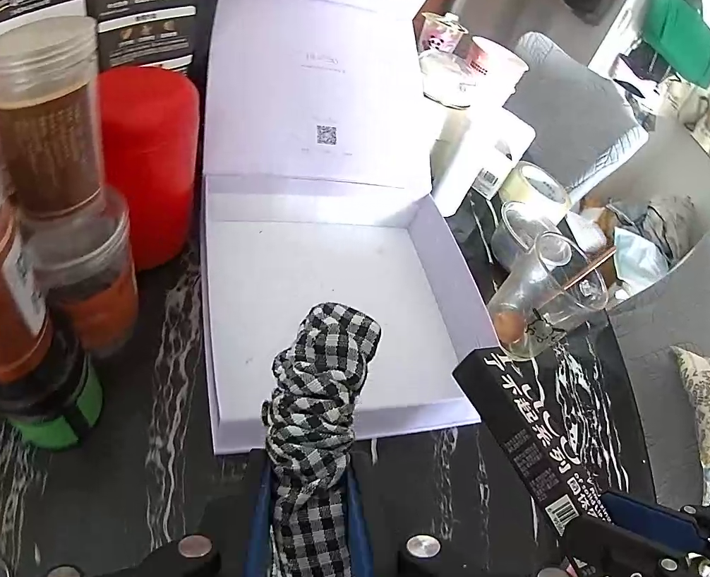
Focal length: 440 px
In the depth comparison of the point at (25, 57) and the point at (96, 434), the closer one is the point at (25, 57).
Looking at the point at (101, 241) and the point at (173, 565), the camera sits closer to the point at (173, 565).
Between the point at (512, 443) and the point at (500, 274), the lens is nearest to the point at (512, 443).
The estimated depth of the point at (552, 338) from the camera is 370mm.
